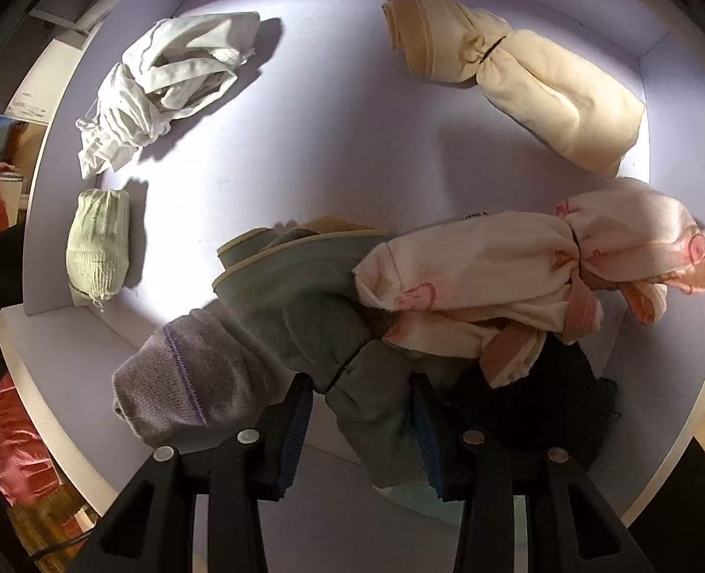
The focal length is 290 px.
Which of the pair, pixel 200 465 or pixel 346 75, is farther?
pixel 346 75

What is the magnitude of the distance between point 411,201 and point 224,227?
0.25 metres

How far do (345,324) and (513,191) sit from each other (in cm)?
29.0

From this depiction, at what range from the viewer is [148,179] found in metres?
0.42

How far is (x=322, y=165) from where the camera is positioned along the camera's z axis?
0.34 m

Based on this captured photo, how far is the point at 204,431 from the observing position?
0.952 feet

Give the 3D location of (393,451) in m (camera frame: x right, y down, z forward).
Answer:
(0.016, 0.066, 0.103)

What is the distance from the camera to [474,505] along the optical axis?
0.04m

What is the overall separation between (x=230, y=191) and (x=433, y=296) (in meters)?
0.36

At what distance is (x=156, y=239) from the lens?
0.41 metres

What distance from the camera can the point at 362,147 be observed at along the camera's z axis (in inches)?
12.90

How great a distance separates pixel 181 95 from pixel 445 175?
0.41 meters

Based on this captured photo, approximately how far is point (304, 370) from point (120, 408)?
12.03 inches

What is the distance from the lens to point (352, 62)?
326 mm

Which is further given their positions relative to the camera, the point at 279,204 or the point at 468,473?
the point at 279,204

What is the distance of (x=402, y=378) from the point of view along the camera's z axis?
10.5 cm

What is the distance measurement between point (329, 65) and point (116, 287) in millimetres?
511

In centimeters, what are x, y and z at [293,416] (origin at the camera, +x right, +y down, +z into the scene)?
(-1.9, 4.2, 8.6)

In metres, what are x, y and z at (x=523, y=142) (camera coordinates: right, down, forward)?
(0.207, -0.179, 0.281)

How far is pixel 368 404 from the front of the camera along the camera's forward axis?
101 millimetres

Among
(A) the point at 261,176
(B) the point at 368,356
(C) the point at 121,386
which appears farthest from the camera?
(A) the point at 261,176

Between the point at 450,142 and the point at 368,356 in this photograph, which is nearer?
the point at 368,356

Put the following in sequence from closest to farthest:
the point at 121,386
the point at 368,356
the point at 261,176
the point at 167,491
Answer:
the point at 167,491 → the point at 368,356 → the point at 121,386 → the point at 261,176
